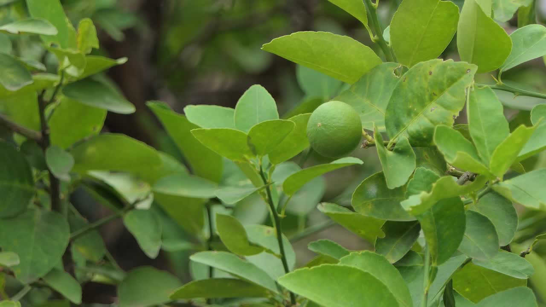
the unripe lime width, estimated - 3.7 cm
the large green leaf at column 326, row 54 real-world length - 7.9 cm
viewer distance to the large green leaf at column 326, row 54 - 64.1 cm
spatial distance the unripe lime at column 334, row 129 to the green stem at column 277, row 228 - 13.6 cm
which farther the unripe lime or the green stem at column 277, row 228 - the green stem
